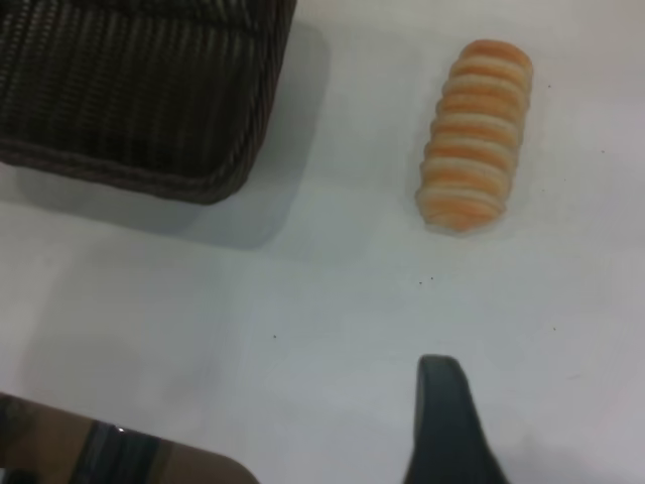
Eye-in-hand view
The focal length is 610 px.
What depth would a depth sensor at the camera report for the bread @ (474, 151) in centimeters? Return JSON. -> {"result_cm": 42}
In this photo, does the spot at pixel (154, 417) lie less than 20 cm from the point the shot was taken from? Return JSON. -> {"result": false}
What's the z-distance of the spot at pixel (167, 40) from the camera in centimeters? Return JSON. -> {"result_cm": 51}
Looking at this photo, what's the depth of the spot at pixel (523, 208) in centimeters? Return JSON. -> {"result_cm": 45}
